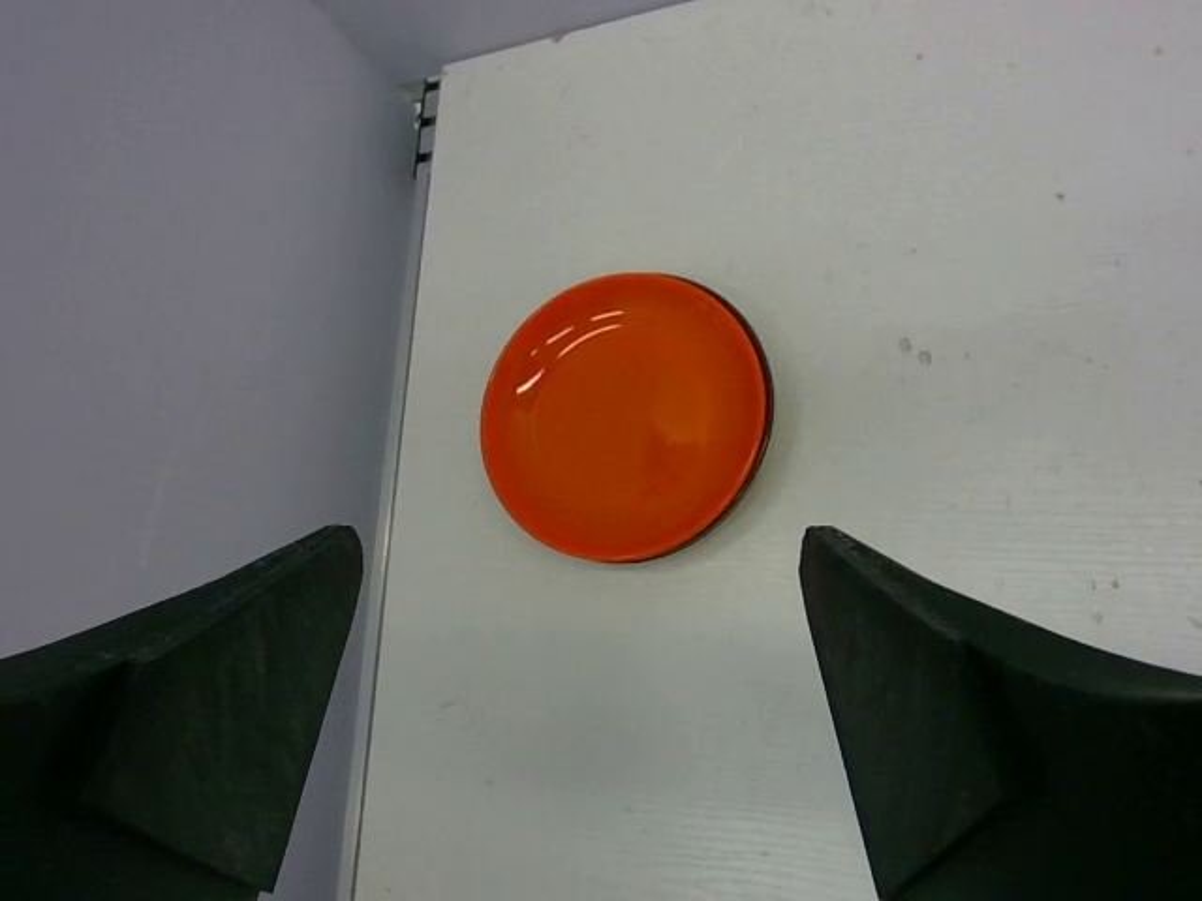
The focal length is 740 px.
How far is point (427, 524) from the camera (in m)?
0.44
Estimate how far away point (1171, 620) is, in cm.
29.4
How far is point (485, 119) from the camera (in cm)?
48.7
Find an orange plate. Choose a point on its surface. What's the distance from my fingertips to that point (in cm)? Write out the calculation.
Where the fingertips would meet: pixel (577, 541), depth ~ 14.9 cm
Orange plate: pixel (628, 408), depth ~ 39.4 cm
Forward = object depth - fingertip depth = 39.4 - 14.9 = 24.5 cm
Right of the fingertips ~ 1.8 cm
Down from the fingertips ~ -4.4 cm
Total distance = sqrt(forward**2 + right**2 + down**2) = sqrt(24.5**2 + 1.8**2 + (-4.4)**2) = 25.0 cm
